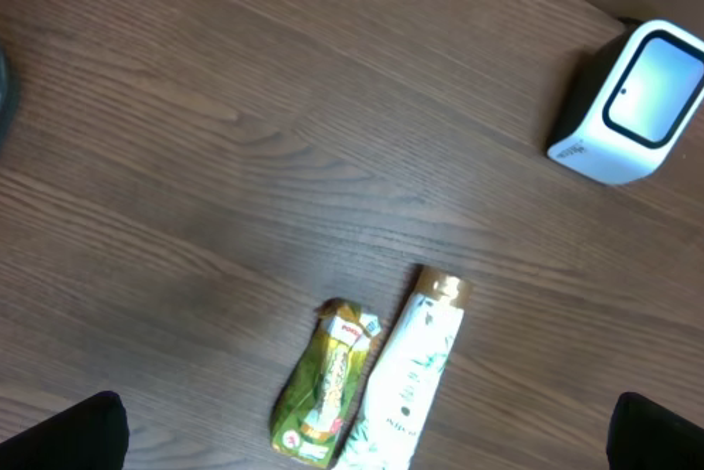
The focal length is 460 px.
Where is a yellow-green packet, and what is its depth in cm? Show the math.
Position in the image: (311, 408)
Edges: (294, 456), (352, 303)
Size in pixels = √((352 - 294)² + (456 - 303)²) = 164 px
Actual size ≈ 13.7 cm
Distance = focal length · actual size / size in pixels = 460 · 13.7 / 164 = 38.4 cm
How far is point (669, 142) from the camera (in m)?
0.406
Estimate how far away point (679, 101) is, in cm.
39.6
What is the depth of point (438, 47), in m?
0.435
